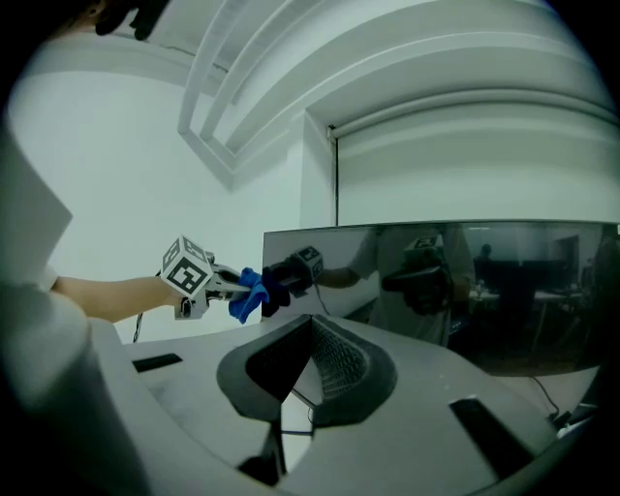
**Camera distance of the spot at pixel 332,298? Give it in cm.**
Maybe 20.2 cm.

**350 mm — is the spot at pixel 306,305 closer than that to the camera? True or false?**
True.

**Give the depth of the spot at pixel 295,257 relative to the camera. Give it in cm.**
25.8 cm from the camera.

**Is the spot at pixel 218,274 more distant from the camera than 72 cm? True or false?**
False.

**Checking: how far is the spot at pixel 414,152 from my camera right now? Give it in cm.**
That's 43.3 cm.

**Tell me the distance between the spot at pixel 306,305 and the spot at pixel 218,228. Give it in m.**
About 1.061 m, straight-line.

